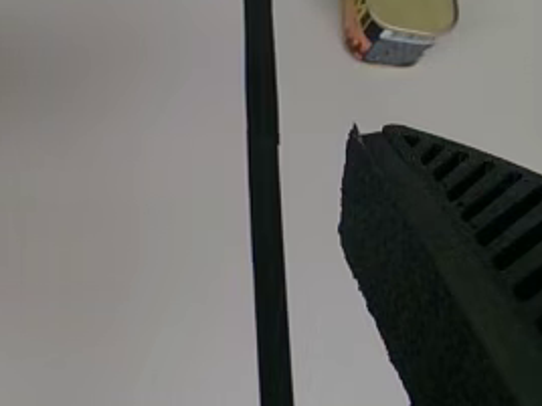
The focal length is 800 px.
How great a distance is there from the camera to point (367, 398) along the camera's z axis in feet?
1.469

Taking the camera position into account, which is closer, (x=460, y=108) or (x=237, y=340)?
(x=237, y=340)

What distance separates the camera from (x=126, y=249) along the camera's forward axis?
441 millimetres

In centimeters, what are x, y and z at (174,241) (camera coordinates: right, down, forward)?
(-5.4, 2.1, 44.9)

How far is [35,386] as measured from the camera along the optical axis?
407 mm

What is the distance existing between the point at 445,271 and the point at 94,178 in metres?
0.379

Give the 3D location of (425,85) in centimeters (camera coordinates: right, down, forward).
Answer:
(9.6, -7.5, 52.0)

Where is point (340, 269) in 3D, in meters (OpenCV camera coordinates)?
(0.037, 0.036, 0.467)

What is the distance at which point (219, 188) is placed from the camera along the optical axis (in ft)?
1.526

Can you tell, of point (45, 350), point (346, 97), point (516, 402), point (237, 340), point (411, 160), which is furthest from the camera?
point (346, 97)

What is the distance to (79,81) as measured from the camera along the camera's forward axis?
0.465 meters

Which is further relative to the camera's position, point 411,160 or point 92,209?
point 92,209

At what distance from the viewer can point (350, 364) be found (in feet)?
1.481

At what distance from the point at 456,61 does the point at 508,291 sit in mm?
466

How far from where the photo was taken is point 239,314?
445mm

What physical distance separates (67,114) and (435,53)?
0.241 meters

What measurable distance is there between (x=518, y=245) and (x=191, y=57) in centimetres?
41.3

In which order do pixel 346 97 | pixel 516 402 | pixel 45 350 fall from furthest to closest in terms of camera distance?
pixel 346 97 > pixel 45 350 > pixel 516 402

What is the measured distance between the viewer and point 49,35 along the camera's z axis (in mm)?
470

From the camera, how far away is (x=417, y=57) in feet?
1.650

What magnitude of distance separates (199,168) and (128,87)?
6.6 cm

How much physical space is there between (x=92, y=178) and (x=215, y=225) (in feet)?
0.246

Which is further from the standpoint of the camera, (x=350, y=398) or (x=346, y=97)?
(x=346, y=97)
